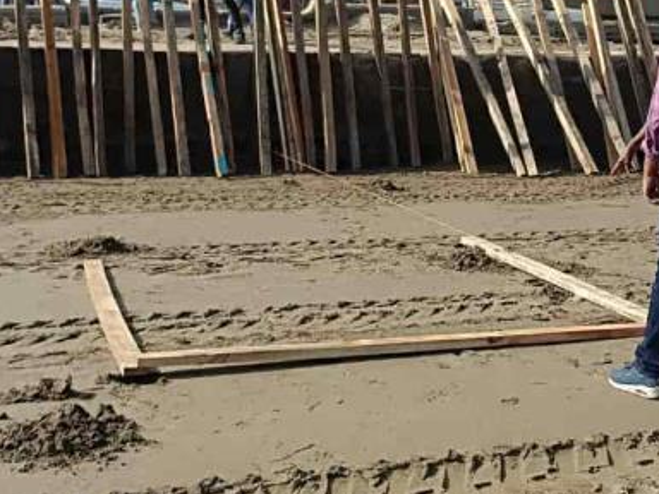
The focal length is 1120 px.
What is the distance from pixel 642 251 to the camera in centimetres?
754

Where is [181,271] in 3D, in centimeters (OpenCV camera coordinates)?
(-87, 14, 667)

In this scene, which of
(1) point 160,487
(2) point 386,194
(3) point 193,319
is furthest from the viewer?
(2) point 386,194

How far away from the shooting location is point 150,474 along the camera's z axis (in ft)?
12.5

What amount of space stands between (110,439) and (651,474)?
191cm

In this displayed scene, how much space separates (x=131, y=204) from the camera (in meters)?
8.70

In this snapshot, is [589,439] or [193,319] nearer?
[589,439]

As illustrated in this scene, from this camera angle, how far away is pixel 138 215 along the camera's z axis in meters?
8.33

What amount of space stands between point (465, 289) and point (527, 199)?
3.19 metres

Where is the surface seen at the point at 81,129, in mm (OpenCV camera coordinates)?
(-2163, -1032, 9876)

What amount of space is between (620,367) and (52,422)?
238 cm

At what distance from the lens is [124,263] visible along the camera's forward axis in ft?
22.4

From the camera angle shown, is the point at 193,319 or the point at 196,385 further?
the point at 193,319

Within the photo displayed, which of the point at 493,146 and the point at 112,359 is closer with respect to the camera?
the point at 112,359

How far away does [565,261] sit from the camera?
23.6 ft

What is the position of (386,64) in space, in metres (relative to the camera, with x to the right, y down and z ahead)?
(0.58, -1.83, 11.12)

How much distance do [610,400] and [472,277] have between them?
85.6 inches

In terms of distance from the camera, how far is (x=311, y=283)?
21.2 ft

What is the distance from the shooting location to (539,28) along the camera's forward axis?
11275 mm

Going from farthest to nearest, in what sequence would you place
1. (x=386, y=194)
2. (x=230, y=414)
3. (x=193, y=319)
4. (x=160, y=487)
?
(x=386, y=194) → (x=193, y=319) → (x=230, y=414) → (x=160, y=487)

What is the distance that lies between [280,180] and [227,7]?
3919 mm

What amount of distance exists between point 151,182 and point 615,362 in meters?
5.50

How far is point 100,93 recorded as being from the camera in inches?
392
